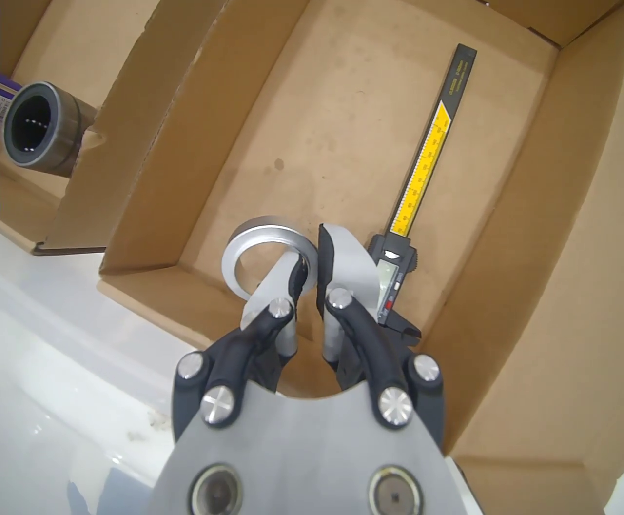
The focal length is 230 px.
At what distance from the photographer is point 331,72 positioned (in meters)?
0.174

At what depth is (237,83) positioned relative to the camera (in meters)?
0.151

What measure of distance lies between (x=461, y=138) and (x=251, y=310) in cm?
19.3

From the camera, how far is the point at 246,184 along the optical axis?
18.0 centimetres

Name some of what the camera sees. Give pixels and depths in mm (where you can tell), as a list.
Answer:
- yellow-and-black caliper (429, 160): 167 mm
- silver metal ring (265, 253)

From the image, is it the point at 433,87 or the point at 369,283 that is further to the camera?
the point at 433,87

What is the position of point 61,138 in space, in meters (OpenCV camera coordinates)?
(-0.137, -0.060, 0.115)

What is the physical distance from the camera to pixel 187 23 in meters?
0.139

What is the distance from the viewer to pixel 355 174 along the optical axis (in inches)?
6.95

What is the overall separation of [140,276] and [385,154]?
0.189 m

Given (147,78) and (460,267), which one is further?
(460,267)

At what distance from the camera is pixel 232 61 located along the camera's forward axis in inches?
5.42

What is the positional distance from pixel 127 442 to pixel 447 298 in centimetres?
30.0

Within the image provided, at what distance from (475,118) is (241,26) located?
17.5 centimetres

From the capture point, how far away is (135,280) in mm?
137

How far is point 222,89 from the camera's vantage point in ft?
0.464

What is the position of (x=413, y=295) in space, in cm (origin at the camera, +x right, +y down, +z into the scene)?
(7.8, 3.6, 17.7)

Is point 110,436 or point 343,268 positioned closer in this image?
point 343,268
